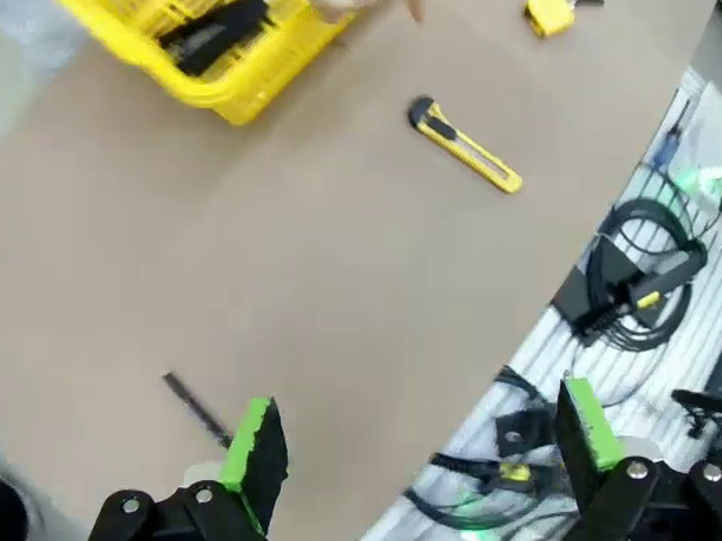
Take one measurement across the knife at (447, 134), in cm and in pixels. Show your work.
Real size ≈ 14.4 cm
Edges: (411, 103), (512, 192)
Size in pixels = √((512 − 411)² + (192 − 103)²) = 135 px
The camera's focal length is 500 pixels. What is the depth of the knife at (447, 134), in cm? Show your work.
Depth = focal length × real size ÷ size in pixels = 500 × 14.4 ÷ 135 = 53.3 cm
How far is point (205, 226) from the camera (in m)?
0.48
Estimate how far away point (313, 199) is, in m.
0.50
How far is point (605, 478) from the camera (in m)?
0.09
